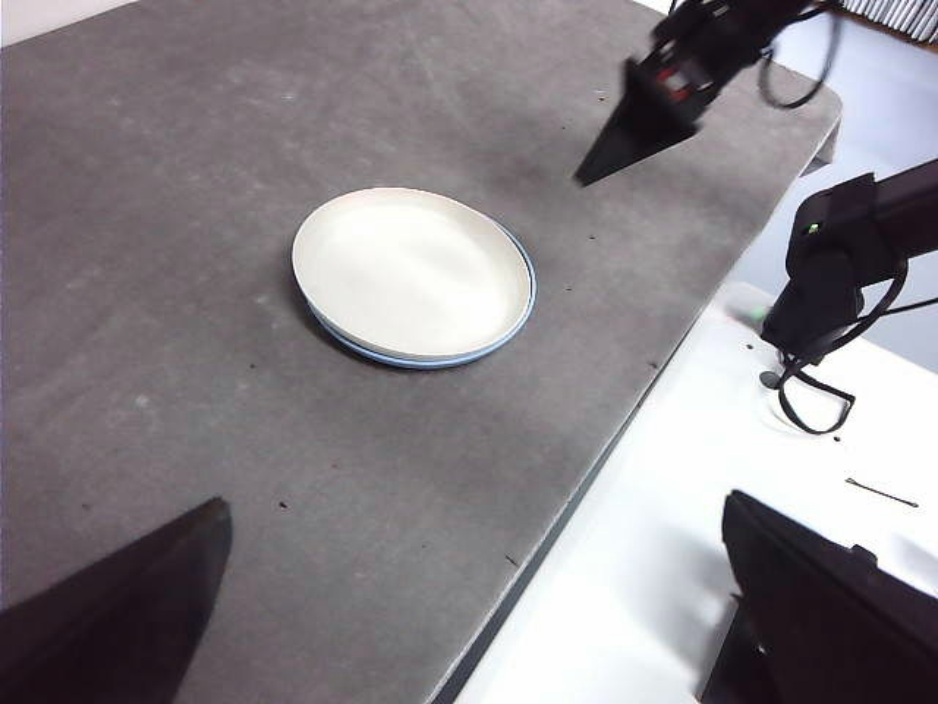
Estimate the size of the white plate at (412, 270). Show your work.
Real size ≈ 20.4 cm
Edge pixels: (295, 278), (535, 278)
Apparent size = 535 − 295 = 240 px
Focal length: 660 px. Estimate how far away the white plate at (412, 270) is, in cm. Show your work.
Distance = focal length × real size ÷ apparent size = 660 × 20.4 ÷ 240 = 56.1 cm
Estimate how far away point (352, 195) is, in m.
0.607
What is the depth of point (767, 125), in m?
0.842
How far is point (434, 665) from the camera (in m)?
0.403
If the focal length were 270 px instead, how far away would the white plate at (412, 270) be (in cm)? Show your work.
Distance = focal length × real size ÷ apparent size = 270 × 20.4 ÷ 240 = 22.9 cm
